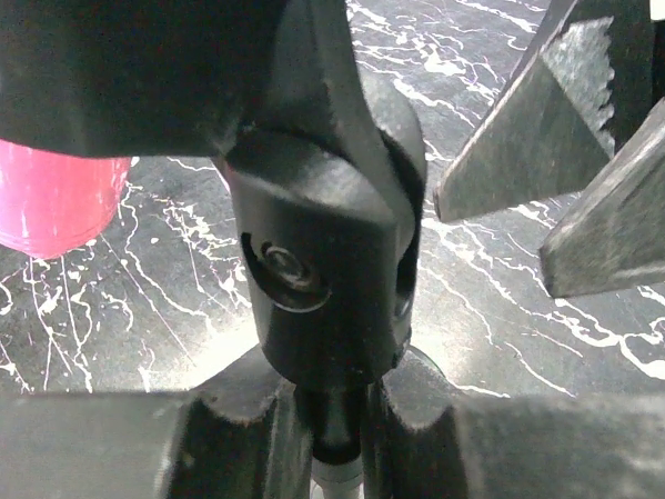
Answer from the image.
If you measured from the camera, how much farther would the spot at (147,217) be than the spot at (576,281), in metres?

0.289 m

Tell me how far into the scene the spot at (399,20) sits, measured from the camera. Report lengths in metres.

0.536 m

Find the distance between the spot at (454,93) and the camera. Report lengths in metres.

0.454 m

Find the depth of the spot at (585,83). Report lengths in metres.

0.147 m

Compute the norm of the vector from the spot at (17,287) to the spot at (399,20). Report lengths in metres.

0.455 m

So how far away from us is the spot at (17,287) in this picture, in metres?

0.344 m

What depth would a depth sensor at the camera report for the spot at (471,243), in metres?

0.349 m

